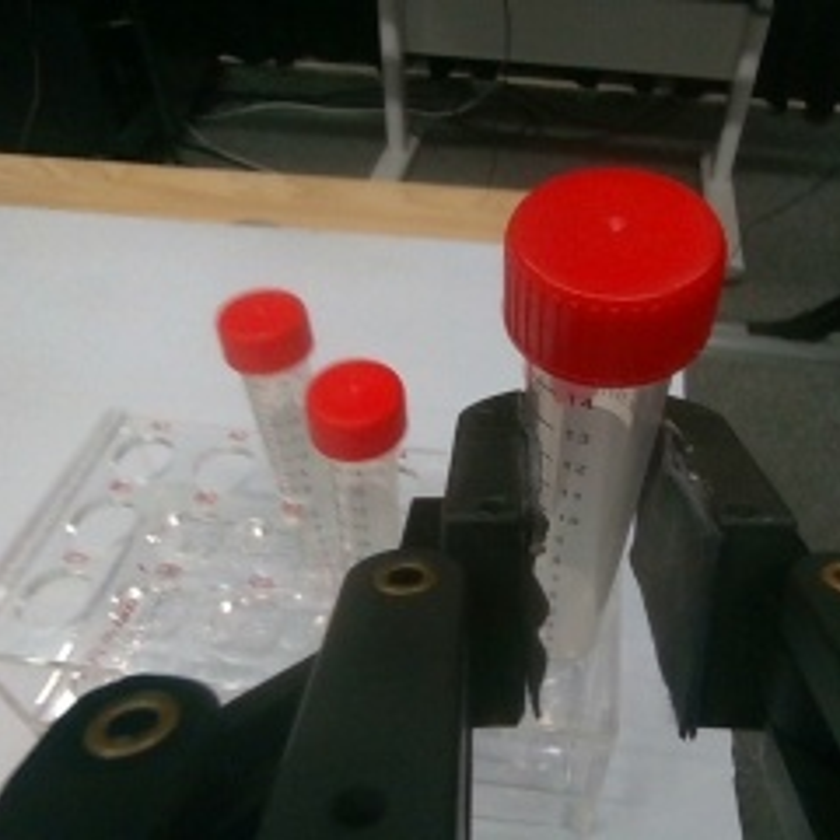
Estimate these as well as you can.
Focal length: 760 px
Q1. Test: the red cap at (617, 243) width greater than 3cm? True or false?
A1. false

